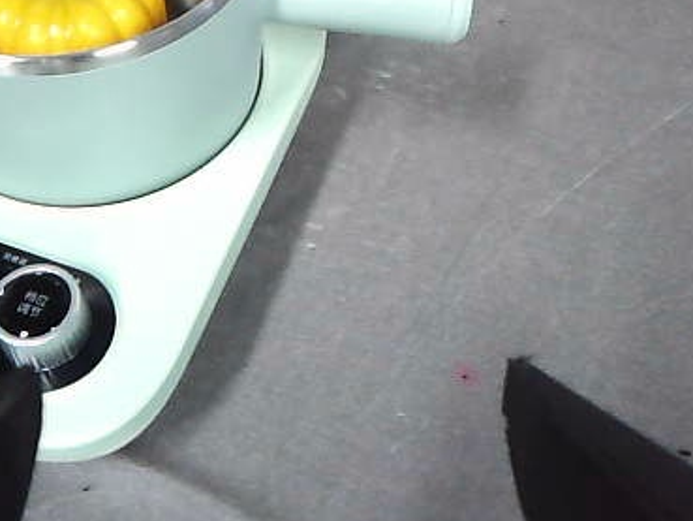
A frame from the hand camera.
Q: I'd like the distance from the camera to the dark table at (630, 172).
A: ~438 millimeters.
Q: How far is pixel (297, 277) from me, looking through this camera?
A: ~392 millimeters.
Q: need distance the dark table at (630, 172) to pixel (297, 277)
A: ~178 millimeters.
